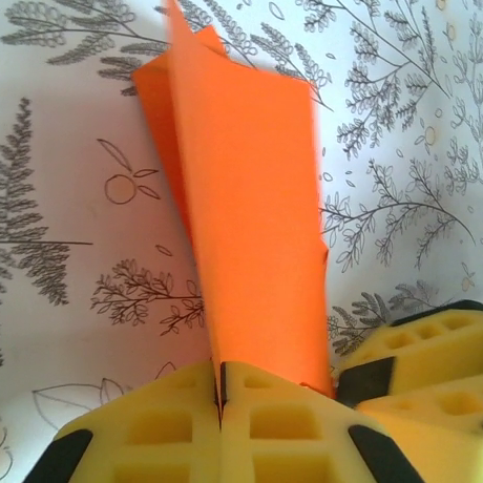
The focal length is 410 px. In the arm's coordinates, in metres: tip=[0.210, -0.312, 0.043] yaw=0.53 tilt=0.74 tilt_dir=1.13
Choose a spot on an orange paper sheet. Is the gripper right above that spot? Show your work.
Orange paper sheet: at (237, 152)
Going straight down, the gripper lands at: (157, 347)
Gap right in the picture ≈ 0.027 m
Gap up in the picture ≈ 0.056 m
Picture right, in the arm's axes = (cos(yaw), sin(yaw)) = (cos(0.53), sin(0.53)) = (0.863, 0.506)
Picture up, in the arm's axes = (-sin(yaw), cos(yaw)) = (-0.506, 0.863)
Move = gap right × picture right + gap up × picture up = 0.027 × (0.863, 0.506) + 0.056 × (-0.506, 0.863) = (-0.005, 0.062) m
Goal = tip + move = (0.210, -0.312) + (-0.005, 0.062) = (0.205, -0.250) m
Length of the move = √((-0.005)² + 0.062²) = 0.062 m
Lined up (within 0.02 m)? 0.062 ≥ 0.02, so no
